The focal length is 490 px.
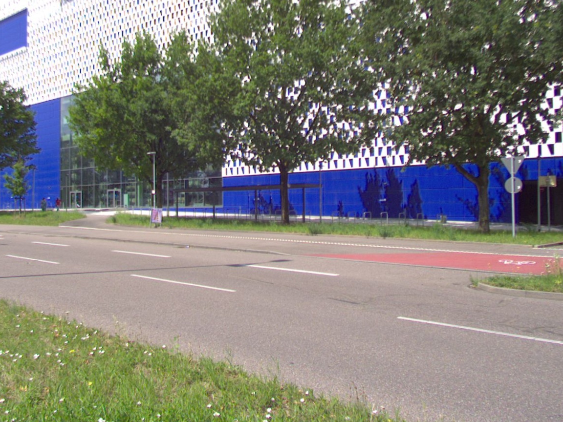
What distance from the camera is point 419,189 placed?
38852 mm

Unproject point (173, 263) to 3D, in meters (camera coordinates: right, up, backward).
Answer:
(-3.01, -1.41, -13.45)

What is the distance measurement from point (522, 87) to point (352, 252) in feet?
38.5

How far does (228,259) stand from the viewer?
15.0 metres

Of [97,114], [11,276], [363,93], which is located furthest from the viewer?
[97,114]

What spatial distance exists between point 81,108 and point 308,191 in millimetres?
20398

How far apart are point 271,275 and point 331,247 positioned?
24.8 feet

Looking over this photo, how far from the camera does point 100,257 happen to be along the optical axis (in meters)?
14.6

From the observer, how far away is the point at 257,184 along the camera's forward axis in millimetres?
46890

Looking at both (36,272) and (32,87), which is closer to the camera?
(36,272)

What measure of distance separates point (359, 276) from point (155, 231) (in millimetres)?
19382

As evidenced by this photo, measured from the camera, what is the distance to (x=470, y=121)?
83.6 ft

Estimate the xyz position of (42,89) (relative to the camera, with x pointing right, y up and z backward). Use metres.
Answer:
(-34.31, 16.92, -66.72)

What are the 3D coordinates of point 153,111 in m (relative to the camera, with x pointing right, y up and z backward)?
(-8.75, 6.60, -32.48)

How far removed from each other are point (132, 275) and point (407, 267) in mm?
7326

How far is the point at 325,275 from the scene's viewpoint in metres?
11.4

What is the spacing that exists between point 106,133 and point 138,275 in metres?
23.5

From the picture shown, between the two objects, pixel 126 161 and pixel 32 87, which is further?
pixel 32 87

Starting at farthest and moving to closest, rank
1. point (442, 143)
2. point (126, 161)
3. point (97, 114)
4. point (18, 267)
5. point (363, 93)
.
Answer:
point (126, 161), point (97, 114), point (363, 93), point (442, 143), point (18, 267)

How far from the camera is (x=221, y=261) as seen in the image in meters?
14.3

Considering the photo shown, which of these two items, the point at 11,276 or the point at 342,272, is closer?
the point at 11,276

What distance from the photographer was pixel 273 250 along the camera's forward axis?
1747 cm

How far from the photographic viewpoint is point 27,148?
46.4m
